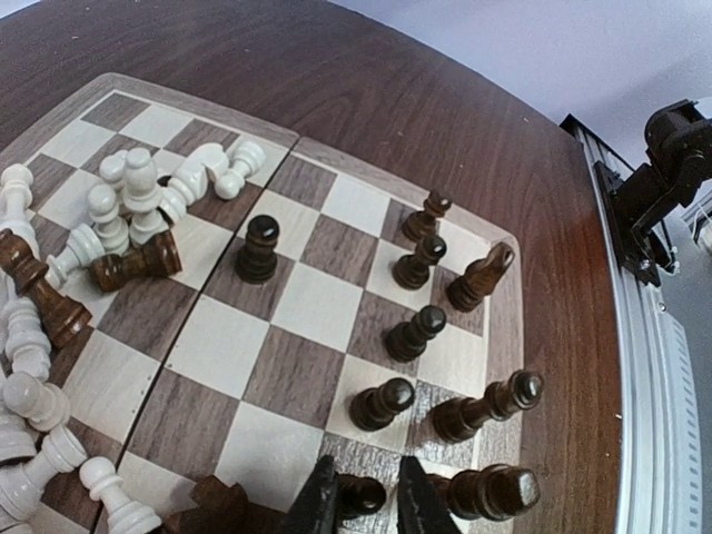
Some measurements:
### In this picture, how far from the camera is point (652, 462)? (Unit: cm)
19.2 cm.

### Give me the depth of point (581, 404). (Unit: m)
0.198 m.

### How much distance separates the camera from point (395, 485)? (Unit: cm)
11.6 cm.

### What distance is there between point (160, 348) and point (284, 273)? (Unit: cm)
5.6 cm.

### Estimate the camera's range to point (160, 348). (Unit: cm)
11.2 cm.

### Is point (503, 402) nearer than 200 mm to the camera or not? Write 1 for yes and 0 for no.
1

